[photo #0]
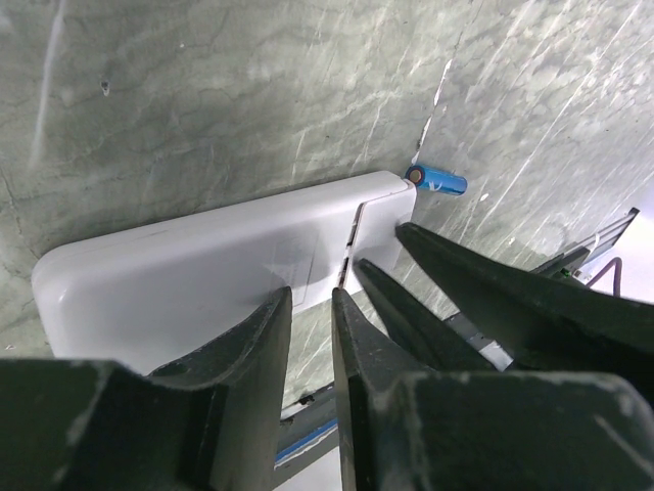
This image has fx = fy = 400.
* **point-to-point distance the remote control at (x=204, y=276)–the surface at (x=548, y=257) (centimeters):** 45
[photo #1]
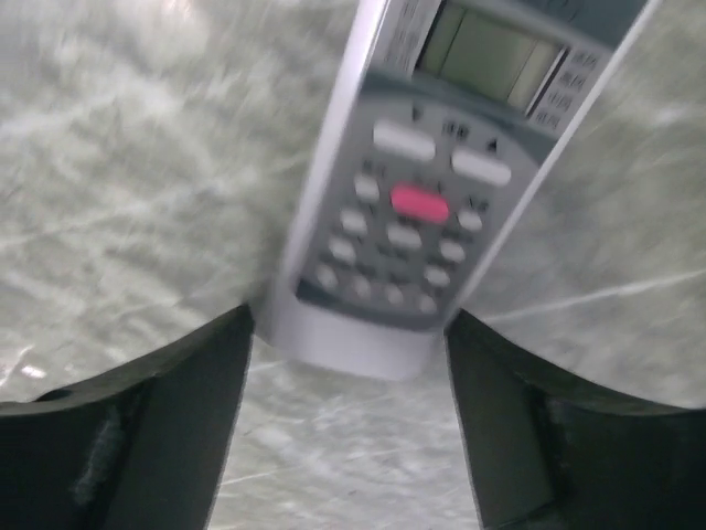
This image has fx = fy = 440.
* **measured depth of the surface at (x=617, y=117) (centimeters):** 11
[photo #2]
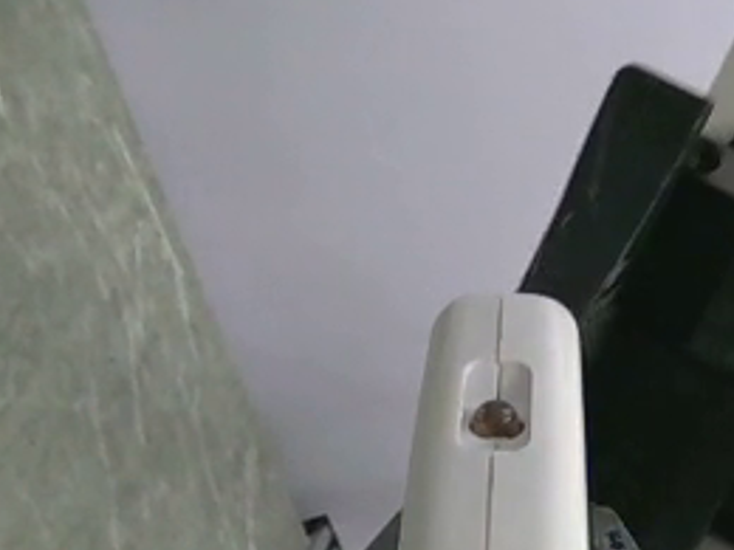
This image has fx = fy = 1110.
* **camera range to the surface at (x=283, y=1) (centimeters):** 79
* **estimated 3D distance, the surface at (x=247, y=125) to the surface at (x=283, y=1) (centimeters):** 9
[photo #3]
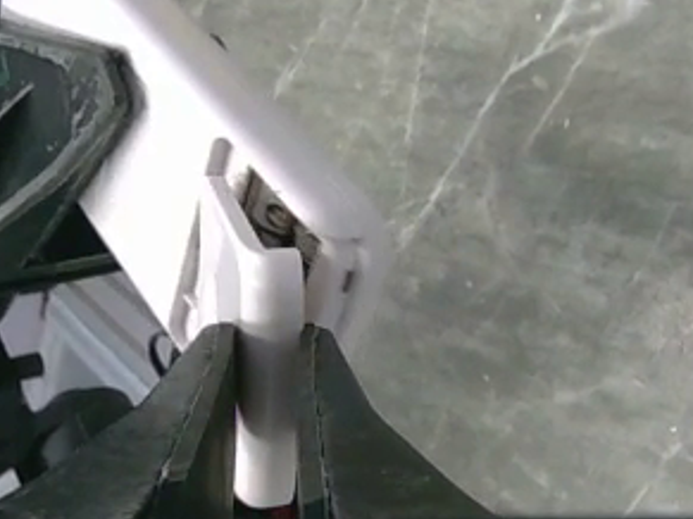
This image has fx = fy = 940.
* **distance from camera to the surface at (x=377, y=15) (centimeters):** 49
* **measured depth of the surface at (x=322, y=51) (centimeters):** 52
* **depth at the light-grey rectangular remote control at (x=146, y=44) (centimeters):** 17
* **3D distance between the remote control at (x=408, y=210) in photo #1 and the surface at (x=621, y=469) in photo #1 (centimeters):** 7
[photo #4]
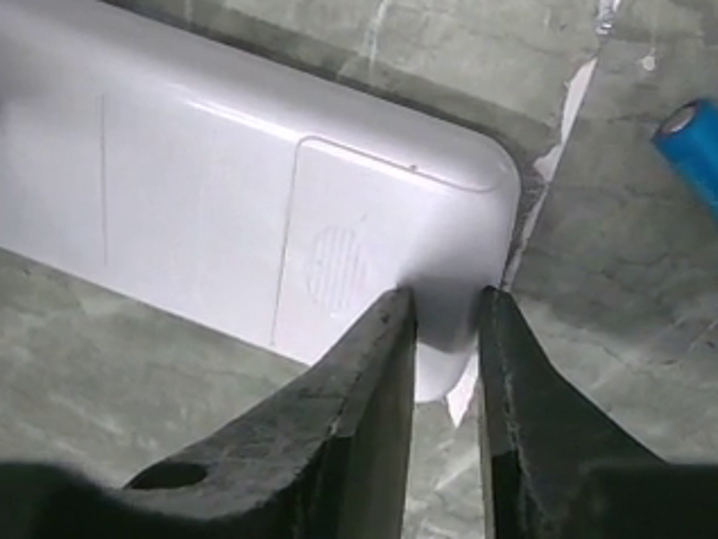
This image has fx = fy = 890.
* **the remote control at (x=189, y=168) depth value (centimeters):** 15
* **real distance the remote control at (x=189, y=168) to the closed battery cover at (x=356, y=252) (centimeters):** 3
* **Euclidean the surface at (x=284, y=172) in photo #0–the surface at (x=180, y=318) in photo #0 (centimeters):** 6
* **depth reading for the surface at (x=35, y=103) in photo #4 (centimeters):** 16
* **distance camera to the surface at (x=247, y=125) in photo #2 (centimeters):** 80
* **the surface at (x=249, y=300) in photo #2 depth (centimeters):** 82
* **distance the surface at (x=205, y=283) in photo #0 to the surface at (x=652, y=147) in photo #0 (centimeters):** 55
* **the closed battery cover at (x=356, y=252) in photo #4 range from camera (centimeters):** 15
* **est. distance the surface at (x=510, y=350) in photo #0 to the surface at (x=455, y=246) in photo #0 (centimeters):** 5
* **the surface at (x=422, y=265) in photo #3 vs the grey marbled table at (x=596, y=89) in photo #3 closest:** grey marbled table at (x=596, y=89) in photo #3
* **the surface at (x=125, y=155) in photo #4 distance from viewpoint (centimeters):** 16
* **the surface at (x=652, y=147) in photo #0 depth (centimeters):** 46
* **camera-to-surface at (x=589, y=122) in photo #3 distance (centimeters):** 40
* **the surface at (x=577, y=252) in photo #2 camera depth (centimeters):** 21
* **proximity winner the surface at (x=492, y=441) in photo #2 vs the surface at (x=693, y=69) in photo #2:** surface at (x=492, y=441) in photo #2
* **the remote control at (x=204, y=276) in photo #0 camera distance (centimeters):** 12
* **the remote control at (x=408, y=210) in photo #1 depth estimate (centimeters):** 10
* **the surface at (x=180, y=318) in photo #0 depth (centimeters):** 12
